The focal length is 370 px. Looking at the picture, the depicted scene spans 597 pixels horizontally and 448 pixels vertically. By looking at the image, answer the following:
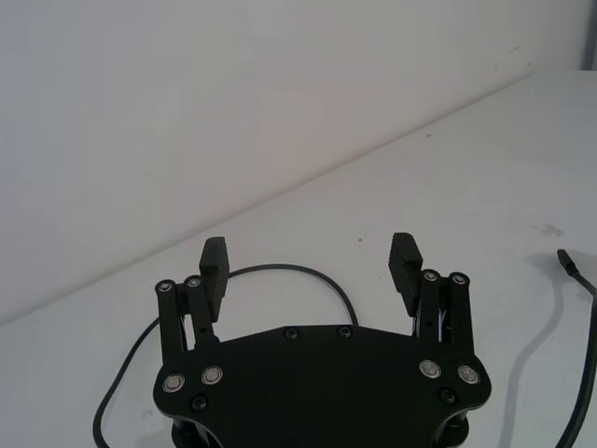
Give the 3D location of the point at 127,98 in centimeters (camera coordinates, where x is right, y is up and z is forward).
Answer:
(-19.1, 14.4, 40.6)

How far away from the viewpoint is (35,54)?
352 mm

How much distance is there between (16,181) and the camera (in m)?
0.391

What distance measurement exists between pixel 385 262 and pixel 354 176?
0.207m

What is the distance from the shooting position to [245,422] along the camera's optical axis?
90 millimetres

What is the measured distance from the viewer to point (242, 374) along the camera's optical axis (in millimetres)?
102

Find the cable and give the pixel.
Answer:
[317, 273]

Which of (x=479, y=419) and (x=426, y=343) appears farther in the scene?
(x=479, y=419)

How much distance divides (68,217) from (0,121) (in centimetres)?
11.8

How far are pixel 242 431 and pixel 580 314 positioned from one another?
0.295m

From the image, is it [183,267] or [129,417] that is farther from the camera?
[183,267]

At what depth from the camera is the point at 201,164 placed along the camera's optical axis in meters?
0.481

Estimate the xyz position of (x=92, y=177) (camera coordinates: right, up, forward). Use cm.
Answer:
(-24.0, 5.9, 42.5)

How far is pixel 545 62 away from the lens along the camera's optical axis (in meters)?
0.716

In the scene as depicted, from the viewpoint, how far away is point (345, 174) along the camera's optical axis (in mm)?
567

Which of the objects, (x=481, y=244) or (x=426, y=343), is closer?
(x=426, y=343)

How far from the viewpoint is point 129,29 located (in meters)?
0.379
